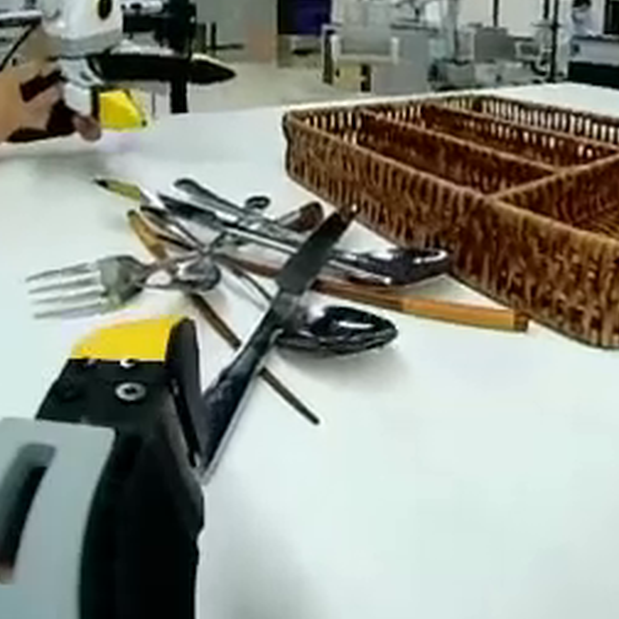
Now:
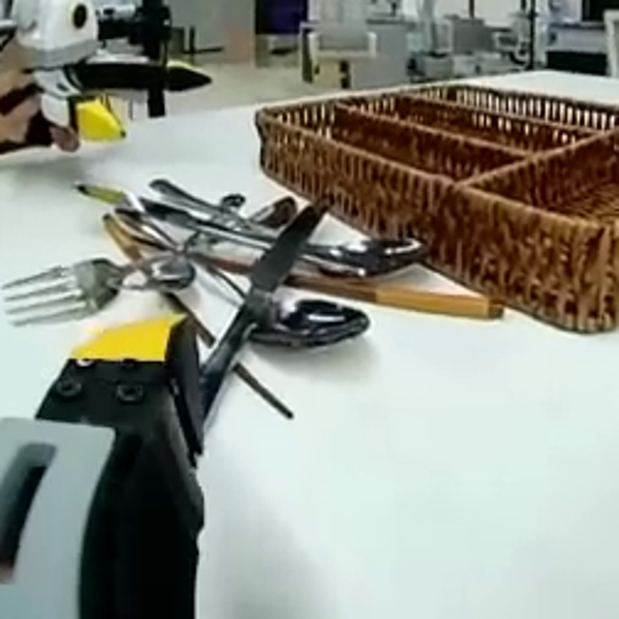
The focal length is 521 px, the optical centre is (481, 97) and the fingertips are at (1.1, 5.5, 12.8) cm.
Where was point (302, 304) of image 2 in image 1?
[330, 310]
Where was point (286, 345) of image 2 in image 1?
[313, 351]
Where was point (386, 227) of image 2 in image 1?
[414, 236]
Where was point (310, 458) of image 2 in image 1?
[328, 463]
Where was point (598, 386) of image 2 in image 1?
out of view
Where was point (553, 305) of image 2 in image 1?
[579, 321]
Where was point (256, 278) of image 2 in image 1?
[283, 282]
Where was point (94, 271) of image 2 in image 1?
[118, 267]
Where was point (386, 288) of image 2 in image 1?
[413, 297]
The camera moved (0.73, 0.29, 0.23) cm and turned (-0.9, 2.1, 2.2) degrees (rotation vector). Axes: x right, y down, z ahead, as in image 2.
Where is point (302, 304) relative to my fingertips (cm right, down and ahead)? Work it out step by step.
Match in image 1: (330, 310)
Lens distortion: too large to triangulate
Estimated depth ≈ 20.1 cm
Right of the camera ≈ -7.7 cm
Down from the camera ≈ 8.9 cm
Offset = (right, down, depth) − fingertips = (-7.7, 8.9, 20.1) − (1.1, 5.5, 12.8) = (-8.8, 3.4, 7.3) cm
Between the fingers? no
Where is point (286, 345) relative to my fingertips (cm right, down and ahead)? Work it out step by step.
Match in image 1: (313, 351)
Lens distortion: too large to triangulate
Estimated depth ≈ 18.3 cm
Right of the camera ≈ -7.9 cm
Down from the camera ≈ 10.0 cm
Offset = (right, down, depth) − fingertips = (-7.9, 10.0, 18.3) − (1.1, 5.5, 12.8) = (-9.0, 4.5, 5.5) cm
Between the fingers? no
